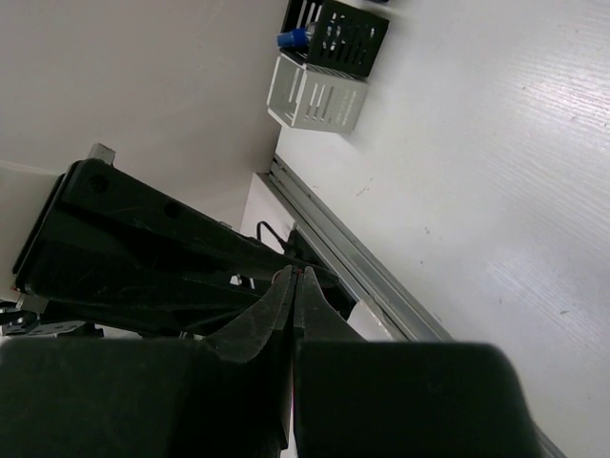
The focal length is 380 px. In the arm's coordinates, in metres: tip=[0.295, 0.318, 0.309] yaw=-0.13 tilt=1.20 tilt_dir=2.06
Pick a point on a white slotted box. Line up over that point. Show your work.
White slotted box: pixel (312, 97)
Where the gripper would land: (596, 247)
Gap right in the picture: about -0.281 m
Gap up in the picture: about 0.183 m
Picture right, in the arm's axes = (cos(yaw), sin(yaw)) = (cos(-0.13), sin(-0.13)) = (0.992, -0.130)
Picture up, in the arm's axes = (-sin(yaw), cos(yaw)) = (0.130, 0.992)
Move = gap right * picture right + gap up * picture up = -0.281 * (0.992, -0.130) + 0.183 * (0.130, 0.992) = (-0.255, 0.218) m
New position = tip + move = (0.295, 0.318) + (-0.255, 0.218) = (0.040, 0.536) m
Length of the move = sqrt((-0.255)^2 + 0.218^2) = 0.335 m
Lined up before moving (within 0.02 m)? 0.335 >= 0.02, so no
